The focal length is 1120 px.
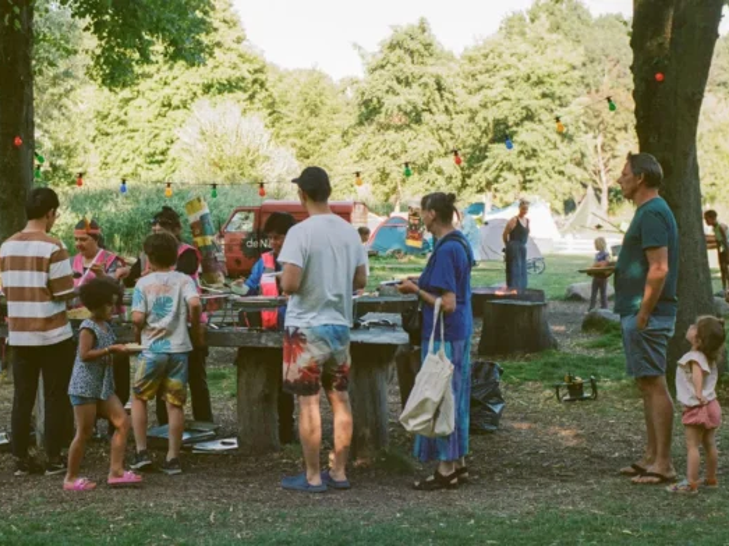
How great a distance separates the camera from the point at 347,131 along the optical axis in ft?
205

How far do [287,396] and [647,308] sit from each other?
272cm

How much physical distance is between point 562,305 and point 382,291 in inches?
452

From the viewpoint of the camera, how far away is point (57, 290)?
6749 millimetres

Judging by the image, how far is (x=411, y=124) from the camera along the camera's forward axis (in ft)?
192

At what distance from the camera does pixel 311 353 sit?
623 centimetres

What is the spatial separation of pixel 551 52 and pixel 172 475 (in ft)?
180

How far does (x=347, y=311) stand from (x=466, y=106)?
5184 centimetres

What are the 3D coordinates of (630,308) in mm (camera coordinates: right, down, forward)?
(1523, 203, 6442)

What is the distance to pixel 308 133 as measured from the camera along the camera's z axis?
77262mm

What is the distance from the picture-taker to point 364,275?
21.2 feet

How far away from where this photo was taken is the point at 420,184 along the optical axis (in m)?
58.4

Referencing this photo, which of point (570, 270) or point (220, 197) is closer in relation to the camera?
point (570, 270)

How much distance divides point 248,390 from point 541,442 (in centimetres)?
220

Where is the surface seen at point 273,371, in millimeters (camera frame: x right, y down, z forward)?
(-598, 648, 7390)

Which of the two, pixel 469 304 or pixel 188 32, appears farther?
pixel 188 32

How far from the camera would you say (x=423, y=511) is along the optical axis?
5.81 meters

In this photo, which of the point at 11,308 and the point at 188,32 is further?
the point at 188,32

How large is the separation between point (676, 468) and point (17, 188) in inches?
261

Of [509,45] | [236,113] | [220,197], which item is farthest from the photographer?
[509,45]

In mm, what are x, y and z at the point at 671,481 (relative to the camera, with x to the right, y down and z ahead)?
(1768, 1202, 6497)

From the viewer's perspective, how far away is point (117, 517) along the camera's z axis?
5.70m

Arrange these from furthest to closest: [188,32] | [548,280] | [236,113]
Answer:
[236,113] > [548,280] > [188,32]
